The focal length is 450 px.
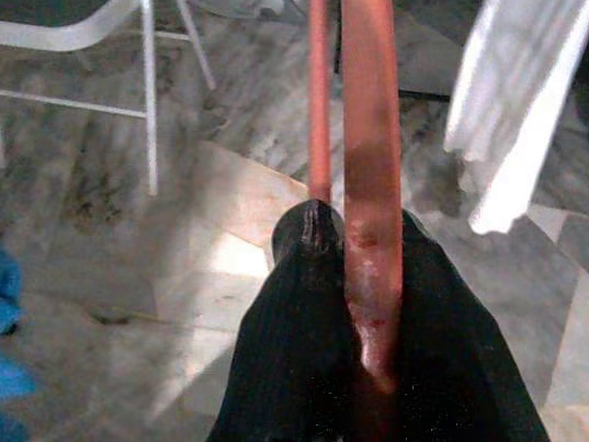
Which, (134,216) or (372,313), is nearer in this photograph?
(372,313)

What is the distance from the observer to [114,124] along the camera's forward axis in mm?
1159

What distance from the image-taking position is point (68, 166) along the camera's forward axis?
3.525ft

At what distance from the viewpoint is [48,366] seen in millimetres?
820

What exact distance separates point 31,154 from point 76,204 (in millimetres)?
217

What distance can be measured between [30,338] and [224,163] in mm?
529

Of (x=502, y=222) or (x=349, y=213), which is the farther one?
(x=502, y=222)

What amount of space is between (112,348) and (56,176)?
46.1 cm

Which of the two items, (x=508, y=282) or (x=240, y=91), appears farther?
(x=240, y=91)

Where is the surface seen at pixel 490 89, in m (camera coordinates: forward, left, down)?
(0.672, -0.306, -0.205)

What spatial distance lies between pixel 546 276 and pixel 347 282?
3.138ft

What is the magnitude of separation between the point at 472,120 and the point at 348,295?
72.2 centimetres

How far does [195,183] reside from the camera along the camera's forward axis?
1.038 metres

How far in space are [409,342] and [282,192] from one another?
962 millimetres

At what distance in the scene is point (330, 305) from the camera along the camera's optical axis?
0.063m

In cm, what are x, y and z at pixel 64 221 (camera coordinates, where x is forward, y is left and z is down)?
(98.3, 49.7, -0.1)

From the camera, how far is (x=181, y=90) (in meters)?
1.240

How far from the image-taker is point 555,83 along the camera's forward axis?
0.605 metres

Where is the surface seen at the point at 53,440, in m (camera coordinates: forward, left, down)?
(0.750, 0.393, 0.358)

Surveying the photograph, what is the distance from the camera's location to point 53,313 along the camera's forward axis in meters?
0.873

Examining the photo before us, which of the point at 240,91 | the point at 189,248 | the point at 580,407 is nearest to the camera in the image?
the point at 580,407

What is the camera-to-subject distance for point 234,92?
1235mm

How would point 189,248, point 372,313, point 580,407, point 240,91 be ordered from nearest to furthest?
point 372,313 → point 580,407 → point 189,248 → point 240,91
